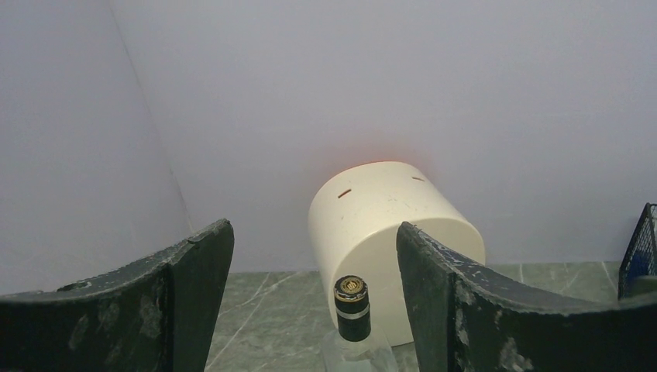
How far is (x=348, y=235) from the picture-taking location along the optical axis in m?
0.425

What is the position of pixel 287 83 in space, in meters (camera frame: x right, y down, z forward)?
(-0.065, -0.171, 0.545)

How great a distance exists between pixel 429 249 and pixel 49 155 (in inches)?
18.04

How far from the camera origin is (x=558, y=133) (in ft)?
1.776

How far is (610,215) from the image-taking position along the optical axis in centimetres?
59.8

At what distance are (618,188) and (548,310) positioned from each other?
70.7cm

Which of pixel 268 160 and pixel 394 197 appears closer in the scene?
pixel 394 197

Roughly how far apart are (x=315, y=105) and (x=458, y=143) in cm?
24.9

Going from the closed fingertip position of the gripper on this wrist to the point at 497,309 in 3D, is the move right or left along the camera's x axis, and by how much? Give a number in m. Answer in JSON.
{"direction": "right", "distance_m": 0.038}

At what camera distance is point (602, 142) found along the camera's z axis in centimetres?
54.1

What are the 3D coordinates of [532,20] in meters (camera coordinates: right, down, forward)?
(0.293, -0.239, 0.472)

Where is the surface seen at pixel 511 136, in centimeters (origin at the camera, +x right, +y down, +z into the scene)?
(30.5, -8.5, 55.1)

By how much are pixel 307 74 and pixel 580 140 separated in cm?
45.9

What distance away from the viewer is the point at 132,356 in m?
0.072

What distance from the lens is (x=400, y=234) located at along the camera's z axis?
0.463 feet

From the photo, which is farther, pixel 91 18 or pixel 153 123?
pixel 153 123

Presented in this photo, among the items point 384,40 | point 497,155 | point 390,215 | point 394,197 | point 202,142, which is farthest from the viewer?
point 202,142

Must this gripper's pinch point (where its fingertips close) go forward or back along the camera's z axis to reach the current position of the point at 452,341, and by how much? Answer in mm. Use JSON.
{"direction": "back", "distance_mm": 66}

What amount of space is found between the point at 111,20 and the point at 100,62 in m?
0.083

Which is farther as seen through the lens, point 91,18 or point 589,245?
point 589,245

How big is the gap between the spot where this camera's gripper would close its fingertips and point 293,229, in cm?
53.2

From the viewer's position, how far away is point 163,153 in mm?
617

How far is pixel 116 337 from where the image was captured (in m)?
0.066

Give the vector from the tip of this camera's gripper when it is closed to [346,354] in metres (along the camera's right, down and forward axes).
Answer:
(0.023, 0.129, 0.144)

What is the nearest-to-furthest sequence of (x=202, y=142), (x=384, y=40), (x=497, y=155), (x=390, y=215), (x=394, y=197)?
(x=390, y=215)
(x=394, y=197)
(x=384, y=40)
(x=497, y=155)
(x=202, y=142)

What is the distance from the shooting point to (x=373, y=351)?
29.6 centimetres

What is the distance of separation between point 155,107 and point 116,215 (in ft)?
0.678
